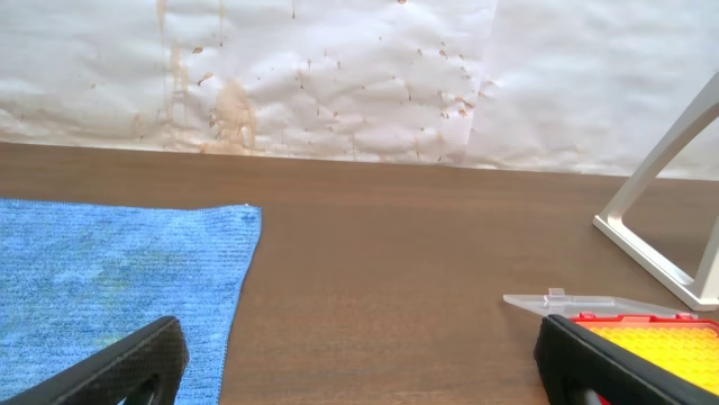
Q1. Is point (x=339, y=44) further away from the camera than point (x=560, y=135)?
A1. nope

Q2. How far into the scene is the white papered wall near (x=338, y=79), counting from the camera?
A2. roughly 56.3 cm

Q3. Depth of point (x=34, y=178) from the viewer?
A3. roughly 47.7 cm

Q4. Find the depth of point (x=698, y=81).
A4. roughly 61.4 cm

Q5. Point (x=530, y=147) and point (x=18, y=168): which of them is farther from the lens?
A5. point (x=530, y=147)

